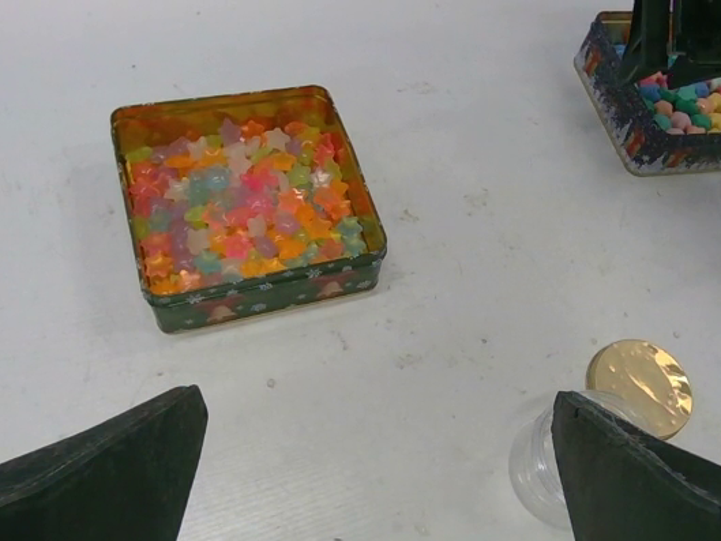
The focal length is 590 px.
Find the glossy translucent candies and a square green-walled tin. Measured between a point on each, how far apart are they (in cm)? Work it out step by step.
Glossy translucent candies: at (233, 191), depth ~ 46.6 cm
Square green-walled tin: at (274, 292), depth ~ 41.6 cm
Offset in the image plane ~ 9.4 cm
Depth offset = 46.6 - 41.6 = 5.0 cm
Total distance = sqrt(offset in the image plane**2 + depth offset**2) = sqrt(9.4**2 + 5.0**2) = 10.6 cm
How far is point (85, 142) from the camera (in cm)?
48.1
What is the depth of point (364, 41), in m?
0.593
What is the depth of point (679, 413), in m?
0.453
